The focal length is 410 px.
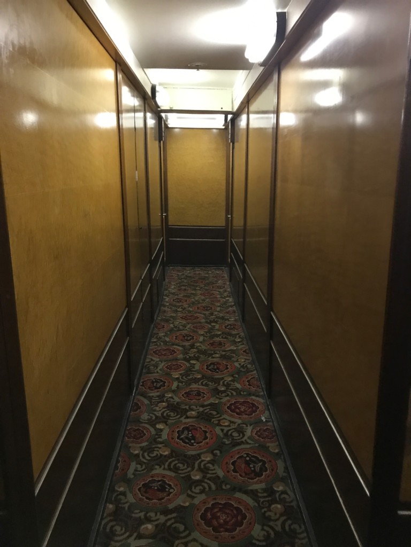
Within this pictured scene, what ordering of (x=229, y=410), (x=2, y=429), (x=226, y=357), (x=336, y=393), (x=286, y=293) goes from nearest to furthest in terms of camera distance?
1. (x=2, y=429)
2. (x=336, y=393)
3. (x=286, y=293)
4. (x=229, y=410)
5. (x=226, y=357)

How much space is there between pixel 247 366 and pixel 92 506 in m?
1.74

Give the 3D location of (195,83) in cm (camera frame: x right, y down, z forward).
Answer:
(-12, -228, 488)

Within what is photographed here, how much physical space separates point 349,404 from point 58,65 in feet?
4.71

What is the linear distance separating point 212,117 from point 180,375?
3757mm

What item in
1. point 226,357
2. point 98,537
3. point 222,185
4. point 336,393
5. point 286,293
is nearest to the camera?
point 336,393

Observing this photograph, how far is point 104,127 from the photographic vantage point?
6.54 ft

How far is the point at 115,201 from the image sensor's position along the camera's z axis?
2.24 metres

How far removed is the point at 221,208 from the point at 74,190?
4.77 m

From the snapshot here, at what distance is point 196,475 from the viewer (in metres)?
2.03

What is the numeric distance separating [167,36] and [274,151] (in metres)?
1.05

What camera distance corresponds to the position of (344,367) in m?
1.33

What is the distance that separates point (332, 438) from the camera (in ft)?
4.75

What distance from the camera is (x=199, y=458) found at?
216 cm

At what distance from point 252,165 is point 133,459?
2387mm

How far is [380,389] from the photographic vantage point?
1.05 m

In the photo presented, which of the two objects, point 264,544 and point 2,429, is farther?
point 264,544

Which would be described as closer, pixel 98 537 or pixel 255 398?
pixel 98 537

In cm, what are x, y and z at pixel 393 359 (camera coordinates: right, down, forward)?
(47, 21, 101)

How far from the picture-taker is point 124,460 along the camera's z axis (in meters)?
2.14

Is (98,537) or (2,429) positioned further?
(98,537)

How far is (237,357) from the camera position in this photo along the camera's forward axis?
337 cm

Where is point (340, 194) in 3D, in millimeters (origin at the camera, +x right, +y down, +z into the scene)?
(449, -264, 1354)
